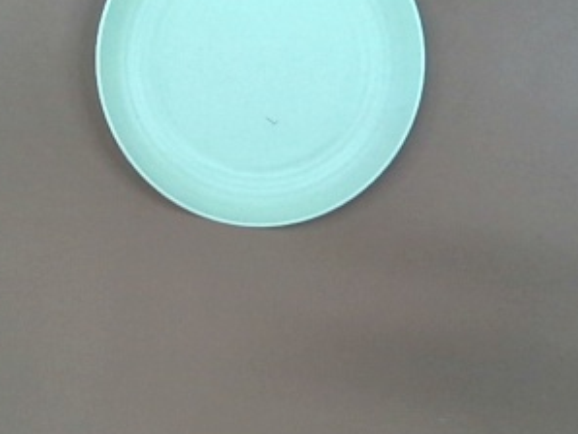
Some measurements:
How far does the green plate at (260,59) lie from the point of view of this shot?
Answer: The camera is 52.4 centimetres from the green plate at (260,59).
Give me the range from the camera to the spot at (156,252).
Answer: 55.9 centimetres or so.
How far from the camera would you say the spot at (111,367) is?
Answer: Somewhere near 57.8 centimetres.
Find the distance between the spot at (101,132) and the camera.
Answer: I'd say 53.7 centimetres.
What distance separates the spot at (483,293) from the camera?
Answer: The camera is 57.9 centimetres from the spot at (483,293).
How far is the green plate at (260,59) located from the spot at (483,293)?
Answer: Best guess: 24.5 centimetres.
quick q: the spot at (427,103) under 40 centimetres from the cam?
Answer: No
